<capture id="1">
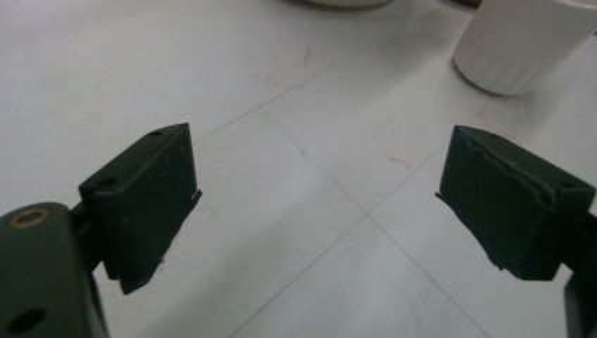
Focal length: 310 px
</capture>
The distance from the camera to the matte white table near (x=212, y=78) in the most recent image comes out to 200 mm.
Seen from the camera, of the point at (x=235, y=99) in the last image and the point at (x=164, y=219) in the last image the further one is the point at (x=235, y=99) in the last image.
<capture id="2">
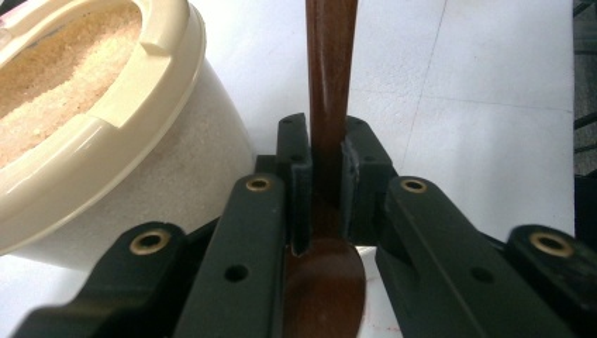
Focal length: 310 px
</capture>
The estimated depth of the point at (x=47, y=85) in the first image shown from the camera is 183 mm.
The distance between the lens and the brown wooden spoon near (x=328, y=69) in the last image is 88 mm.
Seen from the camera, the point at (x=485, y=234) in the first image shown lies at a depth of 81 mm.
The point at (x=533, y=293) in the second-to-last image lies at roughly 146 mm from the camera.
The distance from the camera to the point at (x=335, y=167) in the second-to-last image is 174 mm.
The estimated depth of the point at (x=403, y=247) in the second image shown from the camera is 74 mm.
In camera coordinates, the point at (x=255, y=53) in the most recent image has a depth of 369 mm.
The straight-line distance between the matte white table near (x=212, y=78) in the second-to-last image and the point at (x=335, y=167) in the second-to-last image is 101 mm.
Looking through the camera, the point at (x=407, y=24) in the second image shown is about 326 mm away.
